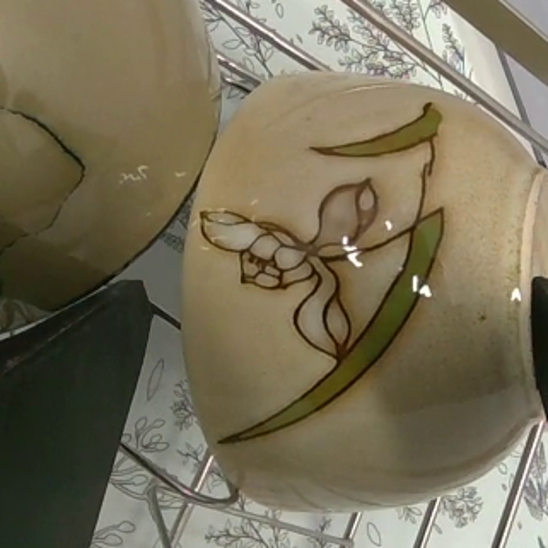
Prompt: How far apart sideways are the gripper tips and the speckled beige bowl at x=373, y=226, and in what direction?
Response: right: 0.7 cm

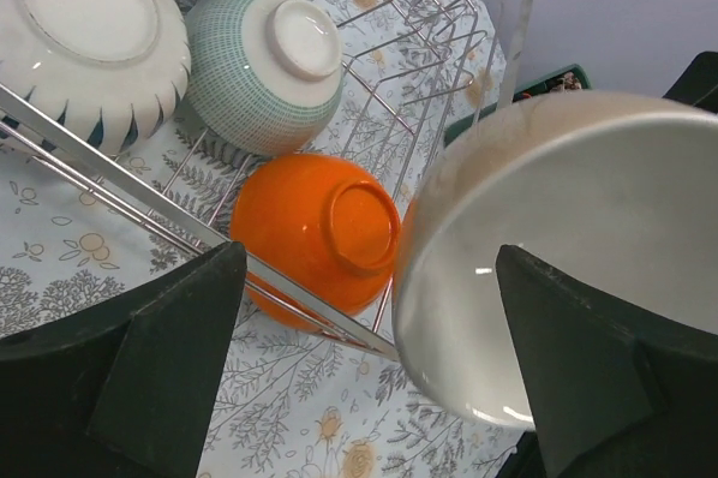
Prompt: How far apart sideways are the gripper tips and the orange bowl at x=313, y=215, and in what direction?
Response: left: 3.2 cm

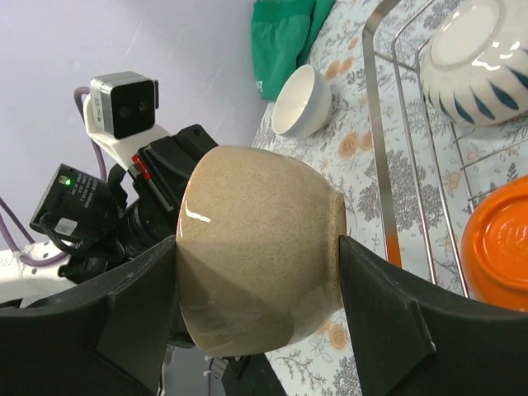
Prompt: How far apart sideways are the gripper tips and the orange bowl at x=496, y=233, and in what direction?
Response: right: 13.5 cm

